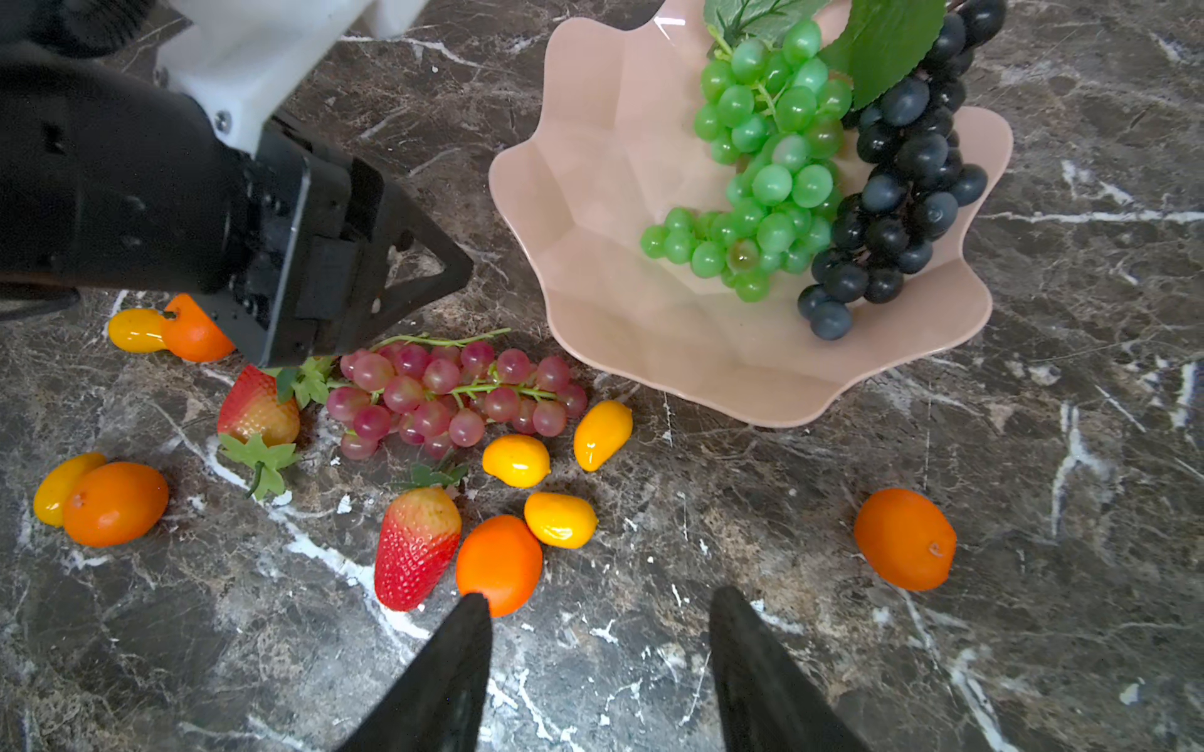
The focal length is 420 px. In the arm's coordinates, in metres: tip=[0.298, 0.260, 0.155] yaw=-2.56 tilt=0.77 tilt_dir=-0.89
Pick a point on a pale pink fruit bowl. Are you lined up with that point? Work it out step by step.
Pale pink fruit bowl: pixel (626, 195)
Spot straight below the gripper: (621, 553)
Gap right in the image ~ 0.007 m
Gap up in the image ~ 0.201 m
Image right, in the arm's axes = (cos(yaw), sin(yaw)) = (cos(-2.56), sin(-2.56)) = (-0.836, -0.549)
Image up, in the arm's axes = (-sin(yaw), cos(yaw)) = (0.549, -0.836)
Move = gap right * image right + gap up * image up = 0.007 * (-0.836, -0.549) + 0.201 * (0.549, -0.836) = (0.104, -0.172) m
New position = tip + move = (0.298, 0.260) + (0.104, -0.172) = (0.402, 0.088) m
Distance to move = sqrt(0.104**2 + (-0.172)**2) = 0.201 m
Lined up (within 0.02 m)? 0.201 >= 0.02, so no
